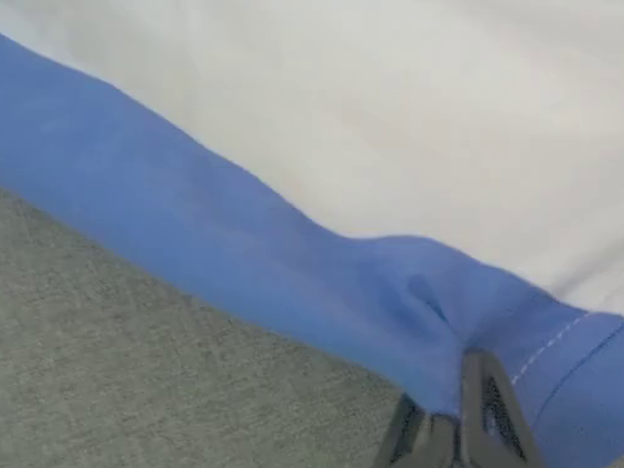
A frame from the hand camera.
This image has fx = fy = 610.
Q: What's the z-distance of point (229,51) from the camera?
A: 20.7 centimeters
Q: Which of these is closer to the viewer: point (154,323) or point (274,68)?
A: point (154,323)
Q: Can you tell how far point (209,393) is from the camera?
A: 16.2 centimeters
